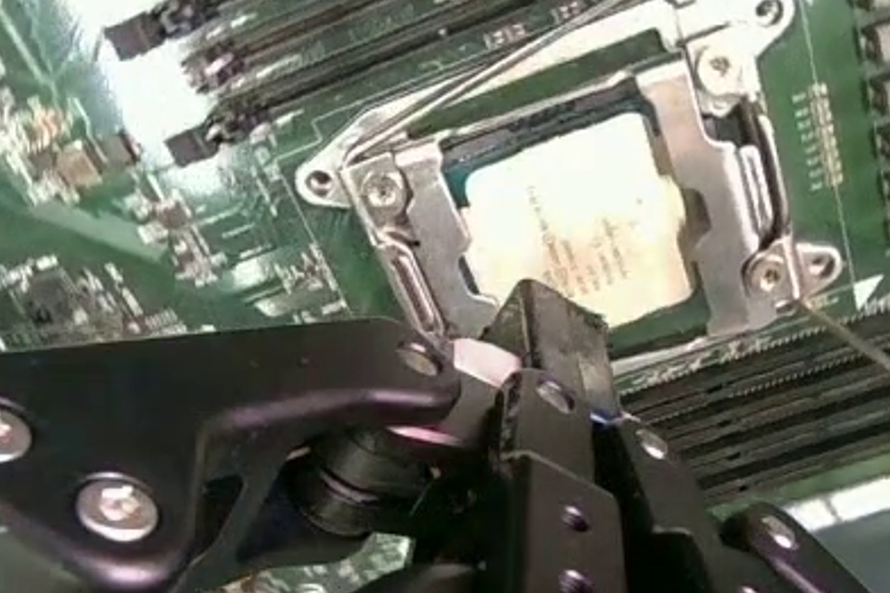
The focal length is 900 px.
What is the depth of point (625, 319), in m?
0.197
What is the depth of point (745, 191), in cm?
18.3
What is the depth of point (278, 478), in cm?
10.9
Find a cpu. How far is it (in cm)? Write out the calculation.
Location: (589, 230)
Edges: (472, 271), (683, 198)
Apparent span = √((683 − 472)² + (271 − 198)²) = 223 px
Physical span ≈ 4.6 cm
Depth = focal length × physical span ÷ apparent span = 900 × 4.6 ÷ 223 = 18.6 cm
